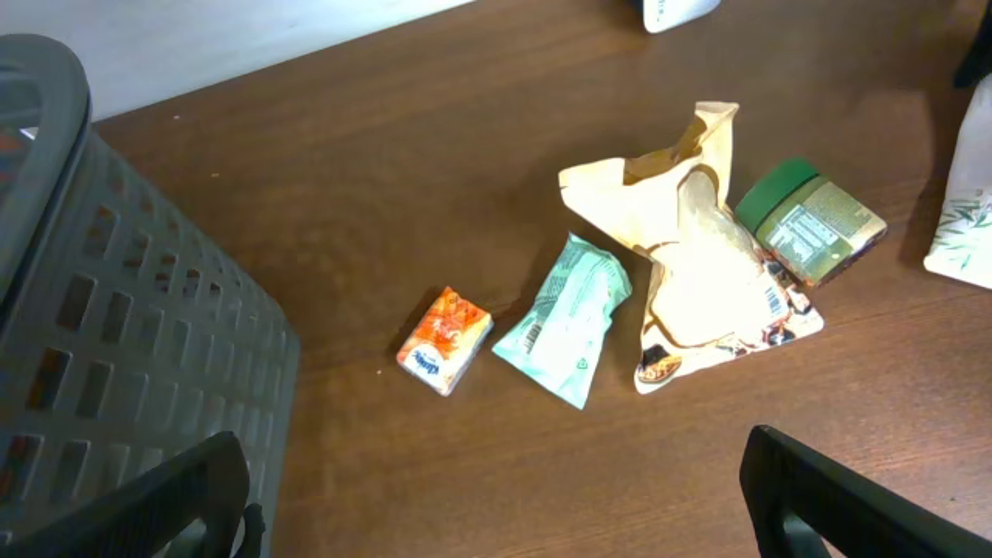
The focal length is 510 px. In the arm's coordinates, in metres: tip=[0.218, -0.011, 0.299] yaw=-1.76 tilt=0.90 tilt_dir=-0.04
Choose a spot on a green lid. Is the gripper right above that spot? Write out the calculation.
Green lid: pixel (794, 172)
Going straight down, the gripper lands at: (571, 497)
Error right in the picture ≈ 0.182 m
Error up in the picture ≈ 0.220 m
Picture right, in the arm's axes = (cos(yaw), sin(yaw)) = (cos(-1.76), sin(-1.76)) = (-0.188, -0.982)
Picture up, in the arm's axes = (-sin(yaw), cos(yaw)) = (0.982, -0.188)
Move = error right × picture right + error up × picture up = 0.182 × (-0.188, -0.982) + 0.220 × (0.982, -0.188) = (0.182, -0.220) m
Goal = tip + move = (0.218, -0.011) + (0.182, -0.220) = (0.400, -0.231) m
Length of the move = √(0.182² + (-0.220)²) = 0.286 m
Lined up (within 0.02 m)? 0.286 ≥ 0.02, so no
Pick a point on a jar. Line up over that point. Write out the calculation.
Jar: pixel (803, 217)
Going straight down, the gripper lands at: (571, 497)
Error right in the picture ≈ 0.180 m
Error up in the picture ≈ 0.183 m
Picture right, in the arm's axes = (cos(yaw), sin(yaw)) = (cos(-1.76), sin(-1.76)) = (-0.188, -0.982)
Picture up, in the arm's axes = (-sin(yaw), cos(yaw)) = (0.982, -0.188)
Move = error right × picture right + error up × picture up = 0.180 × (-0.188, -0.982) + 0.183 × (0.982, -0.188) = (0.146, -0.211) m
Goal = tip + move = (0.218, -0.011) + (0.146, -0.211) = (0.364, -0.222) m
Length of the move = √(0.146² + (-0.211)²) = 0.257 m
Lined up before moving (within 0.02 m)? 0.257 ≥ 0.02, so no
